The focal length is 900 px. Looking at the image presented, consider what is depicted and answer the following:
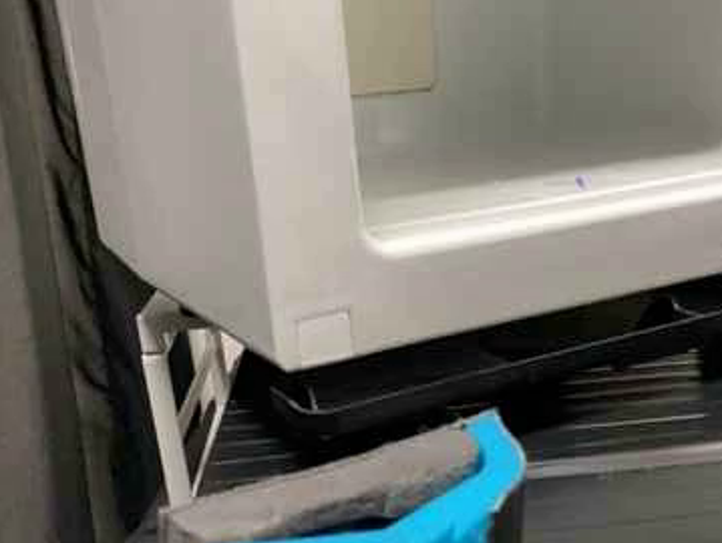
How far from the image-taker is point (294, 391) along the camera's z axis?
305 mm

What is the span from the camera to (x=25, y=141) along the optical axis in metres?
0.773

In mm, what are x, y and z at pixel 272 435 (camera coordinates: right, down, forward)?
(-32, 60, 327)

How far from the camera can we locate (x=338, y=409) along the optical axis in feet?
0.930

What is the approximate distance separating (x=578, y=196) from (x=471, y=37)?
0.934 ft

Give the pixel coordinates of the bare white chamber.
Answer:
[624,177]

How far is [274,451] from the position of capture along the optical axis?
31.5 cm

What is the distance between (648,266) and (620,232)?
0.067 ft

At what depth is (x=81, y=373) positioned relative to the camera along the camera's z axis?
2.767ft

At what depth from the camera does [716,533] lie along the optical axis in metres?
0.242

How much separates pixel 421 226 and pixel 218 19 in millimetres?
101

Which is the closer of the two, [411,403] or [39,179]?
[411,403]

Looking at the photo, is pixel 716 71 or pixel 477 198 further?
pixel 716 71

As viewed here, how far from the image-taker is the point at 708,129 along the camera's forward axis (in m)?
0.506

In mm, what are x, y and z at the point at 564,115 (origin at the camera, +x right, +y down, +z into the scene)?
(140, -107, 629)

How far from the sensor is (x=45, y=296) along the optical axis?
78.9 centimetres

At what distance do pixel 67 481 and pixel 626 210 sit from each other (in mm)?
630

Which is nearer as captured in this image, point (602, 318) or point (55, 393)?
point (602, 318)
